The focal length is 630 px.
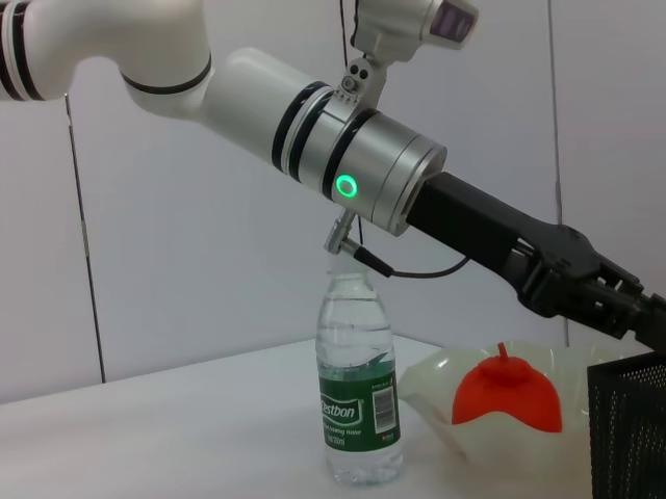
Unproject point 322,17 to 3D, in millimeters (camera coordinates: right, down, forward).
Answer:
(-27, -352, 953)

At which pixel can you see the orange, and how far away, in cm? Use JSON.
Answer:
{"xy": [507, 397], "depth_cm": 49.1}

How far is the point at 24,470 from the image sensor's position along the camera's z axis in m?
0.552

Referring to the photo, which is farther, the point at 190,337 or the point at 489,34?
the point at 190,337

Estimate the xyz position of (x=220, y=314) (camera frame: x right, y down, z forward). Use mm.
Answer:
(-170, 90, 892)

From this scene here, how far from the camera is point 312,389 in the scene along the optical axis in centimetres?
71.1

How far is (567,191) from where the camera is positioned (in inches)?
24.68

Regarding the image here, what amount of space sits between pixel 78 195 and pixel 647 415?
0.701m

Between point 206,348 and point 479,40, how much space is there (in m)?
0.536

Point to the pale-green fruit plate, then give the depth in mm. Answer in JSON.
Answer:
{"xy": [441, 395], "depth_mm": 549}

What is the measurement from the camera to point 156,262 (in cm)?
84.8

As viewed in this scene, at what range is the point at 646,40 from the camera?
53.3cm

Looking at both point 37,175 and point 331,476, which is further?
point 37,175

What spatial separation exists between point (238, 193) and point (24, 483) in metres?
0.478

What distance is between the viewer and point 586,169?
1.983ft

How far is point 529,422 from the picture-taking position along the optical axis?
0.474 metres

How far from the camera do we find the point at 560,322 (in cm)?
65.8

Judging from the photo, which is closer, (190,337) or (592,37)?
(592,37)

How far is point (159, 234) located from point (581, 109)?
54.3 centimetres
